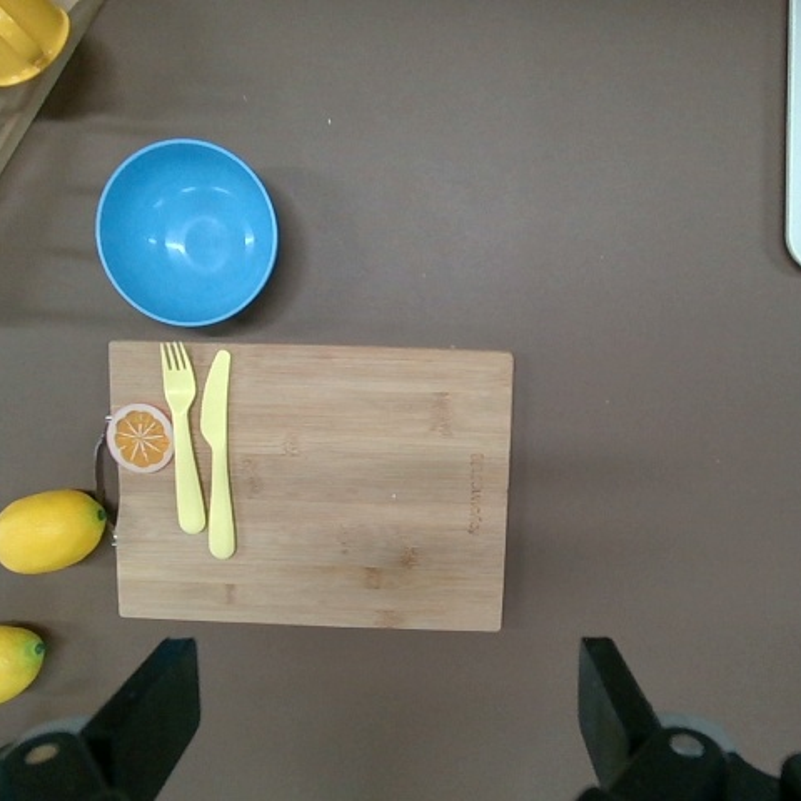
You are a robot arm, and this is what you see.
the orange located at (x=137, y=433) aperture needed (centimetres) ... 5
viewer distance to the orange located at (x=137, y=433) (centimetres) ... 53
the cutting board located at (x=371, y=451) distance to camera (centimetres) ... 53
